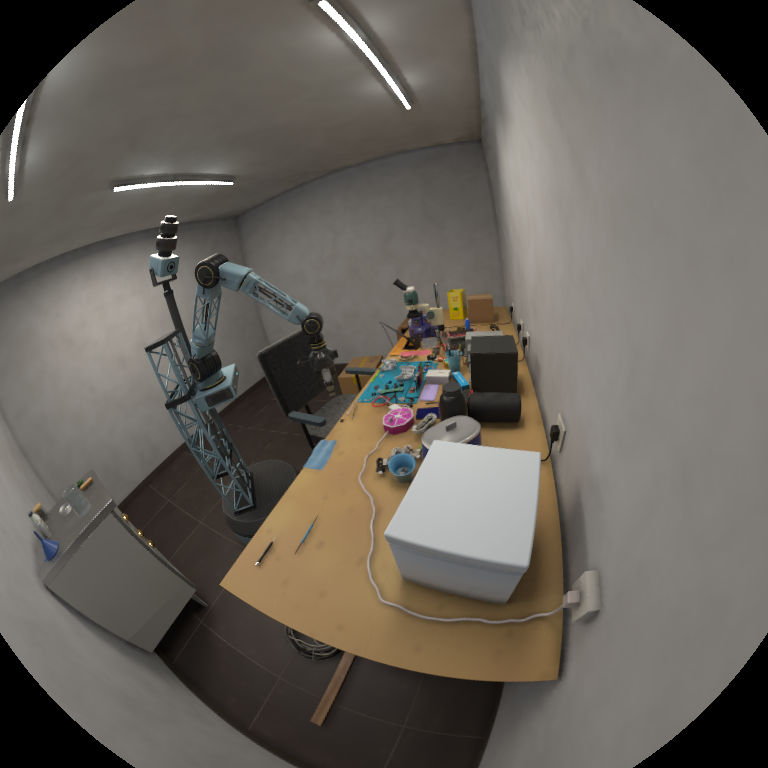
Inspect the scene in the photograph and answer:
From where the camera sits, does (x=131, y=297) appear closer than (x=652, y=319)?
No

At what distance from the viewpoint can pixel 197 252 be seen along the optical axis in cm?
258.5

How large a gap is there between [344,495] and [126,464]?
8.867ft

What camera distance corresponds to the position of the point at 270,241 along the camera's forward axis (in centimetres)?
309.8

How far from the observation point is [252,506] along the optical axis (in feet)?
4.398

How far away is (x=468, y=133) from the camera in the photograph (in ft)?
5.593

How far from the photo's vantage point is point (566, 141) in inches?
12.34

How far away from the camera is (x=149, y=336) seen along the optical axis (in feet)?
7.008

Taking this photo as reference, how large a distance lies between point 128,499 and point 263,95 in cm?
348.1

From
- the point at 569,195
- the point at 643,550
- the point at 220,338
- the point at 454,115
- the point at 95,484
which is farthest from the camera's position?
the point at 220,338

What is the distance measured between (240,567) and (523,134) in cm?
162.0

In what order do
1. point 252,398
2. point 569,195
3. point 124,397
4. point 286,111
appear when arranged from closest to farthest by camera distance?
1. point 569,195
2. point 286,111
3. point 124,397
4. point 252,398

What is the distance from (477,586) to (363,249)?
3.100 metres

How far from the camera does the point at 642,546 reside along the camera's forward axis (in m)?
0.193

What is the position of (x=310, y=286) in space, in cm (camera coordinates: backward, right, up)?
(-326.3, -93.1, 123.5)

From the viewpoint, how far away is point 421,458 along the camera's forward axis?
90.0cm

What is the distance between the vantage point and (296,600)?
0.502 m

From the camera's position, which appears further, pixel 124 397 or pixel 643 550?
pixel 124 397

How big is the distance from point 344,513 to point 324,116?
88.25 inches

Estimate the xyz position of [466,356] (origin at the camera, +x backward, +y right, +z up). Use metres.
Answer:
(-1.390, 0.430, 0.143)

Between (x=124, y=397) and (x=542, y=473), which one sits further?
(x=124, y=397)

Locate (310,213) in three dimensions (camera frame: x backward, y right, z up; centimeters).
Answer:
(-276.8, -87.4, 202.7)

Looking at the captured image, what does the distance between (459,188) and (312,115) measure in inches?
63.44
